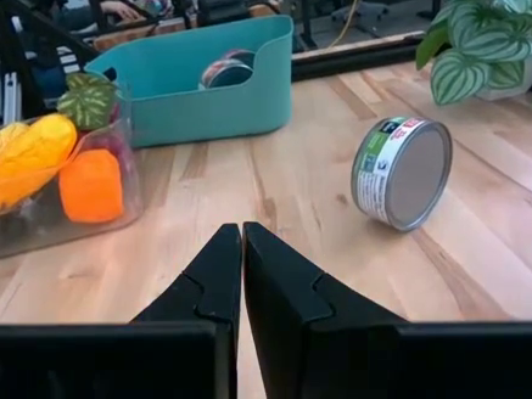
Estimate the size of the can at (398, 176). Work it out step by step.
Real span ~ 7.8 cm
Endpoints: (381, 221), (420, 119)
Apparent span = sqrt((420 - 381)**2 + (221 - 119)**2) = 109 px
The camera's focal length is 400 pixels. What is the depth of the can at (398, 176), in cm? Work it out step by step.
Depth = focal length * real span / apparent span = 400 * 7.8 / 109 = 28.6 cm
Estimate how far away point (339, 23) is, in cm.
440.1
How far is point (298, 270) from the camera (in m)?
0.077
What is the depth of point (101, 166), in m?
0.374
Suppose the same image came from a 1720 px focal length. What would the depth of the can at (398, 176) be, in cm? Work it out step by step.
Depth = focal length * real span / apparent span = 1720 * 7.8 / 109 = 123.1 cm
